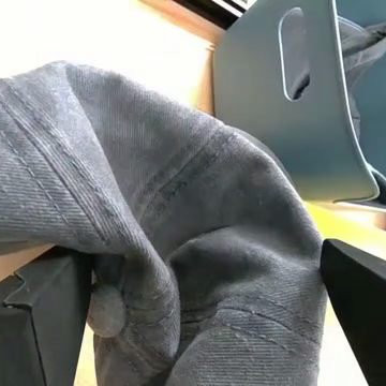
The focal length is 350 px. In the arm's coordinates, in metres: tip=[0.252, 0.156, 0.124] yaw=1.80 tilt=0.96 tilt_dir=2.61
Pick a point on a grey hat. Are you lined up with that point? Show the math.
Grey hat: at (154, 182)
Where the gripper would land if lowered straight down: (231, 256)
Offset right in the picture ≈ -0.020 m
Offset up in the picture ≈ 0.022 m
Picture right, in the arm's axes = (cos(yaw), sin(yaw)) = (cos(1.80), sin(1.80)) = (-0.227, 0.974)
Picture up, in the arm's axes = (-sin(yaw), cos(yaw)) = (-0.974, -0.227)
Move = offset right × picture right + offset up × picture up = -0.020 × (-0.227, 0.974) + 0.022 × (-0.974, -0.227) = (-0.017, -0.024) m
Goal = tip + move = (0.252, 0.156) + (-0.017, -0.024) = (0.235, 0.132) m
Distance to move = √((-0.017)² + (-0.024)²) = 0.029 m
Lined up (within 0.02 m)? 0.029 ≥ 0.02, so no
